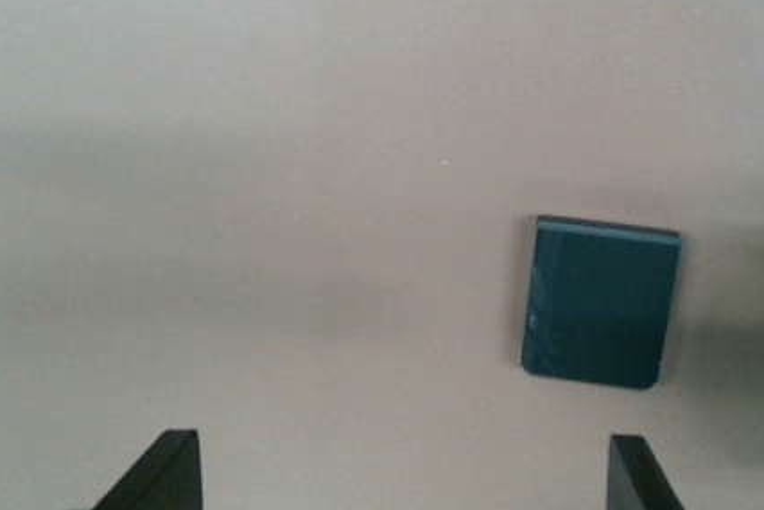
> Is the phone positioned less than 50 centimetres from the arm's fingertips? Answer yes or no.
Yes.
